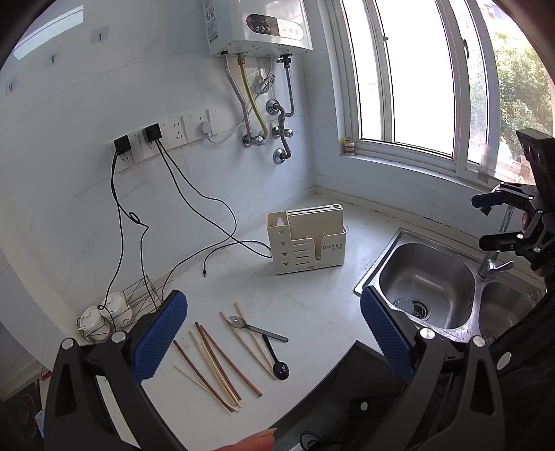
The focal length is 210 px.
[request] need distance the surface at (424, 89) to the surface at (394, 109)
I need it in mm.
[reply] 174
[request] Calculate the distance from the surface at (327, 312) to the surface at (209, 105). I need it in mm.
[reply] 689
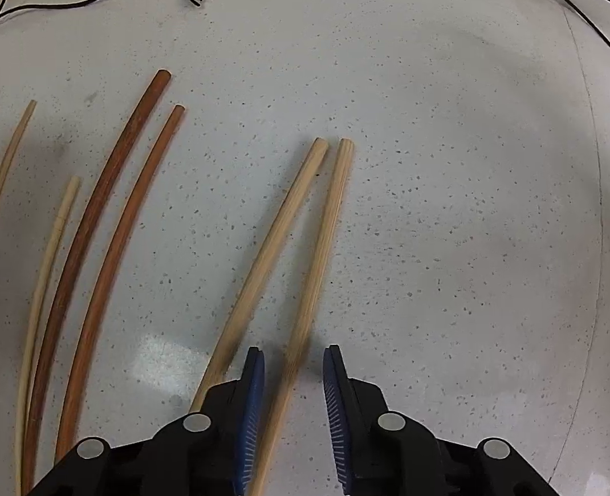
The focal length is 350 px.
[request] need distance the surface at (513, 54) to the surface at (533, 149)
I need it in mm.
[reply] 74
[request] Calculate the distance from the surface at (192, 17) to the surface at (268, 149). I need it in mm.
[reply] 110
